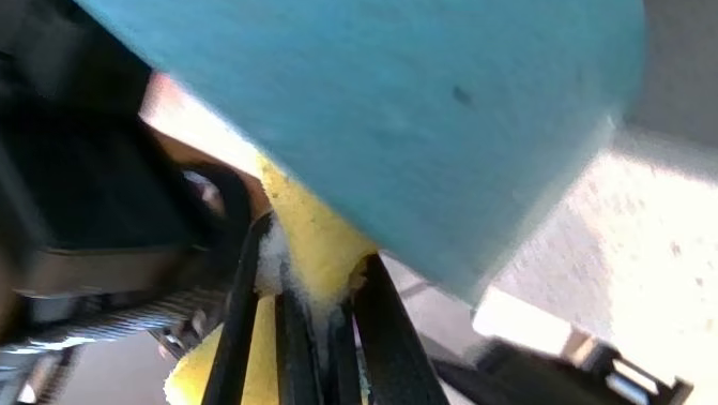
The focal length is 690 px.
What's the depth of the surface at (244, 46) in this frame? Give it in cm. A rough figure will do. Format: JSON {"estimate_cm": 8}
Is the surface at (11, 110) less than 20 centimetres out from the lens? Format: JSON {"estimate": true}
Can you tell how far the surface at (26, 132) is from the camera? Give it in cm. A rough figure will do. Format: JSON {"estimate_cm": 14}
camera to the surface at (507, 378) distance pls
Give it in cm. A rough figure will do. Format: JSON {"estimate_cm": 53}
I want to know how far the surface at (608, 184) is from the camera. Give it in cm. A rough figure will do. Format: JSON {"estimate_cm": 31}
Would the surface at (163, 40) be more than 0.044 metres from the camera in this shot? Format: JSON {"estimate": true}
